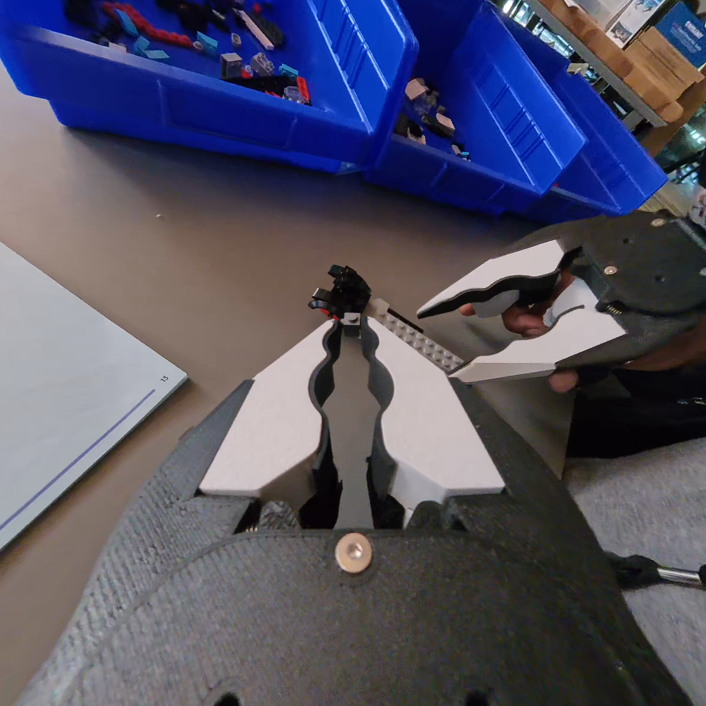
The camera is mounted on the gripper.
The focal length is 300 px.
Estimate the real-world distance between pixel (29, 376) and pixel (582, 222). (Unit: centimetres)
31.3 centimetres.
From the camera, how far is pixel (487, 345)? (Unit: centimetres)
26.3 centimetres.
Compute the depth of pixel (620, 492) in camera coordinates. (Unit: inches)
8.0 inches.
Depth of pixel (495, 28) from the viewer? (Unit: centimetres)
36.5 centimetres.
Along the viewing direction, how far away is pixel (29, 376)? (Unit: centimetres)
12.5 centimetres.
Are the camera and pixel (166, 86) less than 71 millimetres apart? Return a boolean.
False
